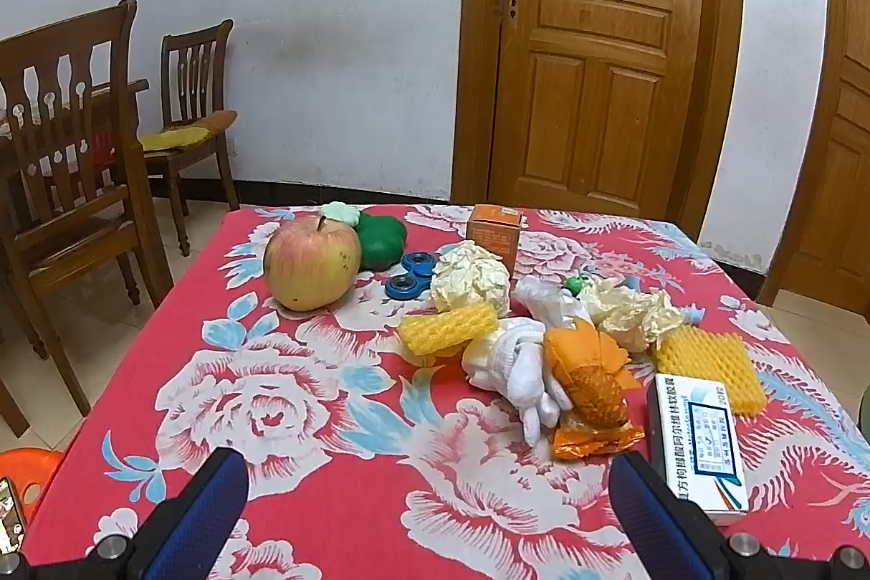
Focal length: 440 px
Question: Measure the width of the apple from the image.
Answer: Roughly 7.2 centimeters.

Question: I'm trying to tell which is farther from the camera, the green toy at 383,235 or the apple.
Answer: The green toy is further away.

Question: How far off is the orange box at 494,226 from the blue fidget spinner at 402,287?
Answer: roughly 9.0 centimeters

